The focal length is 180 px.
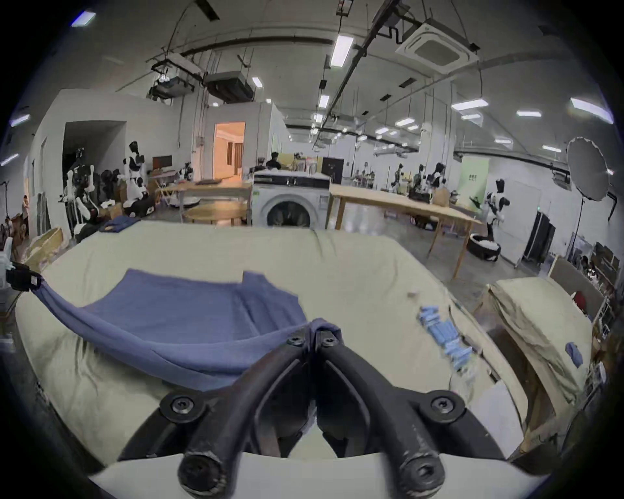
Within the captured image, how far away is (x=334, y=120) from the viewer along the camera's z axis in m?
6.609

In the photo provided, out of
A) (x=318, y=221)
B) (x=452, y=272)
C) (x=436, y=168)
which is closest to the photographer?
(x=318, y=221)

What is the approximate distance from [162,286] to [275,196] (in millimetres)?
1055

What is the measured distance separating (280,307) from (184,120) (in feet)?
22.208

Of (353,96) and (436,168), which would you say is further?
(353,96)

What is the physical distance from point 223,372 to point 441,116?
762.7 centimetres

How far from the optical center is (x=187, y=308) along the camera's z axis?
0.377 meters

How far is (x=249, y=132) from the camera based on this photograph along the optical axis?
504.7 cm

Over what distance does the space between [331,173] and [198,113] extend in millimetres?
5682

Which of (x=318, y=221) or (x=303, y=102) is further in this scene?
(x=303, y=102)

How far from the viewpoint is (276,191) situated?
131.0 centimetres

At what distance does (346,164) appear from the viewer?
7265mm

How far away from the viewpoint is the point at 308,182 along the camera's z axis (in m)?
1.303

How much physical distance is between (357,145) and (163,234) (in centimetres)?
785.1

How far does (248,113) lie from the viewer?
4757 millimetres

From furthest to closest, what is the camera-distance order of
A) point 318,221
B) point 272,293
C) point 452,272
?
point 452,272
point 318,221
point 272,293

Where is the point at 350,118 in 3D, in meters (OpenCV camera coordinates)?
(1.671, -5.751, 6.658)

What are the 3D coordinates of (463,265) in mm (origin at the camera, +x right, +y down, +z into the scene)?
(2280, 246, 2157)

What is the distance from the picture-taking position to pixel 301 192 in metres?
1.327

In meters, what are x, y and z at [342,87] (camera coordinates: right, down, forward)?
(0.951, -5.078, 4.263)

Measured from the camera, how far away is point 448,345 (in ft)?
1.137

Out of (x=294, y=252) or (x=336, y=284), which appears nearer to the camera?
(x=336, y=284)

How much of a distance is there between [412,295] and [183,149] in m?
6.689
